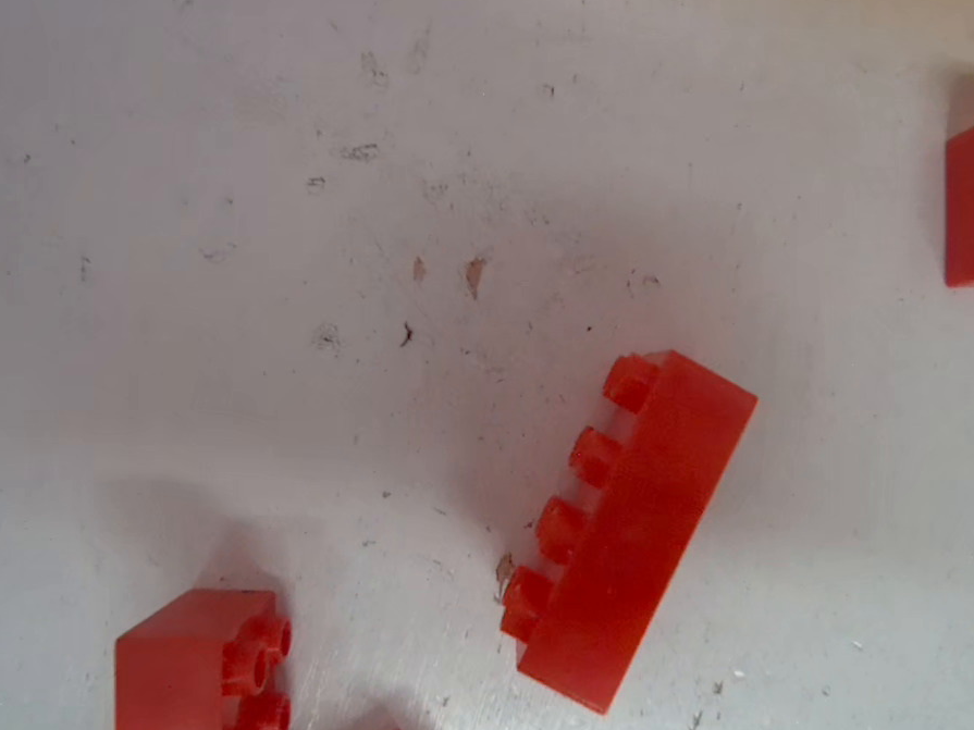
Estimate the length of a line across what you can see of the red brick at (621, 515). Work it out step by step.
Physical size ≈ 6.4 cm
Edge pixels: (540, 682), (696, 362)
Size in pixels = √((696 - 540)² + (682 - 362)²) = 356 px
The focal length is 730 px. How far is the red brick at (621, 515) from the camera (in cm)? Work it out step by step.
Distance = focal length · physical size / size in pixels = 730 · 6.4 / 356 = 13.1 cm
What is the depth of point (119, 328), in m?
0.160
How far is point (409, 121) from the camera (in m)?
0.161
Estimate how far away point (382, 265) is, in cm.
16.2
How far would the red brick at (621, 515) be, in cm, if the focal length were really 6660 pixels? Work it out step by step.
Distance = focal length · physical size / size in pixels = 6660 · 6.4 / 356 = 119.7 cm
